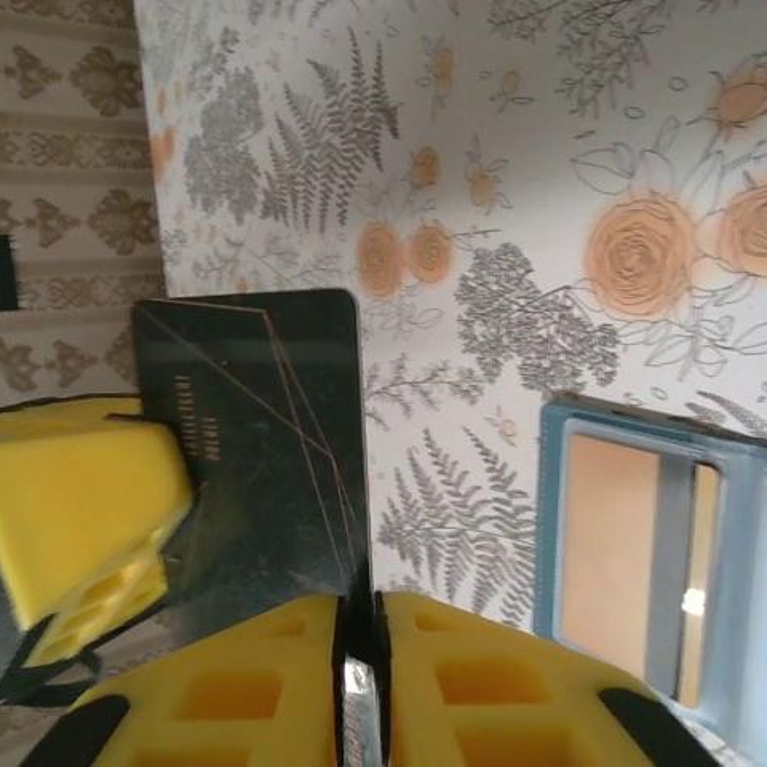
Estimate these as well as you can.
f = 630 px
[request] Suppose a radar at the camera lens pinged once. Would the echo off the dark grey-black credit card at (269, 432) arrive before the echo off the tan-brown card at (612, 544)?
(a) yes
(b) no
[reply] (a) yes
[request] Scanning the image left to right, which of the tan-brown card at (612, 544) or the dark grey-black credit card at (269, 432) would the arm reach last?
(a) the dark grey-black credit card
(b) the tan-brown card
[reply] (b) the tan-brown card
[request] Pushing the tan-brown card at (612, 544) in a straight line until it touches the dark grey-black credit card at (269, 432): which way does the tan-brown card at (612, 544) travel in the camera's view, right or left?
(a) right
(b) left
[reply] (b) left
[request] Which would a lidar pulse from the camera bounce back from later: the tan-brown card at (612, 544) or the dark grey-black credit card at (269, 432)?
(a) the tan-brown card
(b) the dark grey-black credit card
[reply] (a) the tan-brown card
